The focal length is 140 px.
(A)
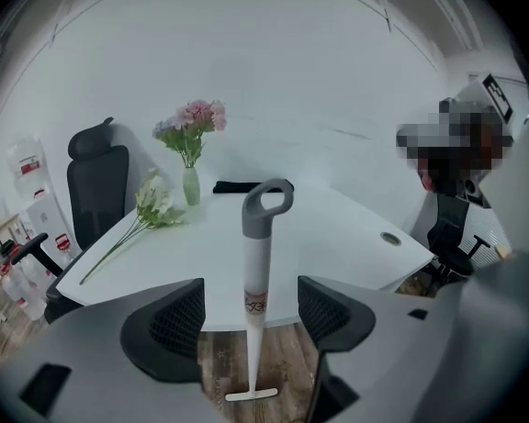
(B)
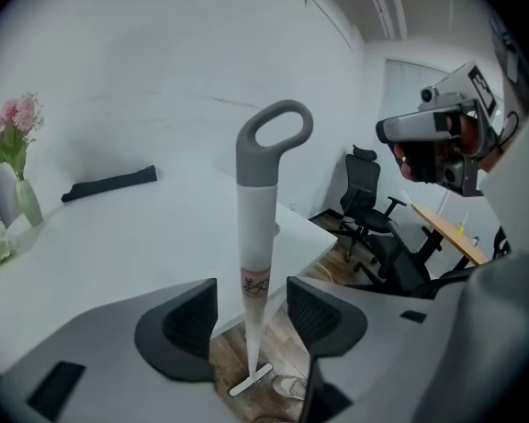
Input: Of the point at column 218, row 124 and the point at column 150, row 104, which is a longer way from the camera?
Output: The point at column 218, row 124
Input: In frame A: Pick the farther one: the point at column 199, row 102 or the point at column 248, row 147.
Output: The point at column 248, row 147
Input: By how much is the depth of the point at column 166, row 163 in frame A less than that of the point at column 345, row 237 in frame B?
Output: 108.6 cm
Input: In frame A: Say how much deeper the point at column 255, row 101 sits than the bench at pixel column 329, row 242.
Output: 18.9 cm
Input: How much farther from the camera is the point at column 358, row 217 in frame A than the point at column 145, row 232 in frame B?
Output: 23.8 cm
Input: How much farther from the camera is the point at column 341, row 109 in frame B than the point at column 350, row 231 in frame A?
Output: 77.5 cm
